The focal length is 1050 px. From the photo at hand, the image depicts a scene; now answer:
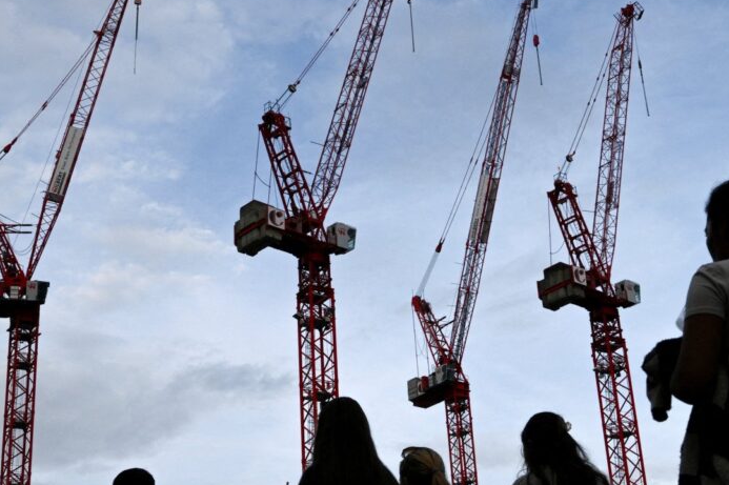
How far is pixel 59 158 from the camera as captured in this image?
7647 cm

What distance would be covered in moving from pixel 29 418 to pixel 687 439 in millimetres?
71274

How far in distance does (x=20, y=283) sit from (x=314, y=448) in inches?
2752

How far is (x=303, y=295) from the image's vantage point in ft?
215

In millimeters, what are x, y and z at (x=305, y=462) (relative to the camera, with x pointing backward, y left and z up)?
(-63215, 3514, -13111)

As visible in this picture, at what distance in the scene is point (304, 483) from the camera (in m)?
4.67

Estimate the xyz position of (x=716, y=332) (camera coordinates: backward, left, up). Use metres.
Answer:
(-3.43, -1.16, -0.30)

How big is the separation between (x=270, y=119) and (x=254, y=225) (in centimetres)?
928

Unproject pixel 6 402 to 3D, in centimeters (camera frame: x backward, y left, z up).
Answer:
(-7006, 2358, -1052)

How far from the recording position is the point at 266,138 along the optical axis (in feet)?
227

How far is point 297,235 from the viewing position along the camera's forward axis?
64.7 metres

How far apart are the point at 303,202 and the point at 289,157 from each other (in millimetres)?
3410

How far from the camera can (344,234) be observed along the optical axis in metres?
67.4

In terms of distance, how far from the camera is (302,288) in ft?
215

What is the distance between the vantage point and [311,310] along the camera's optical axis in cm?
6576

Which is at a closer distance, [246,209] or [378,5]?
[246,209]

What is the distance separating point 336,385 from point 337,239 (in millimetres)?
9155

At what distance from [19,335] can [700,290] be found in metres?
72.3

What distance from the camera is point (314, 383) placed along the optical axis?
214ft
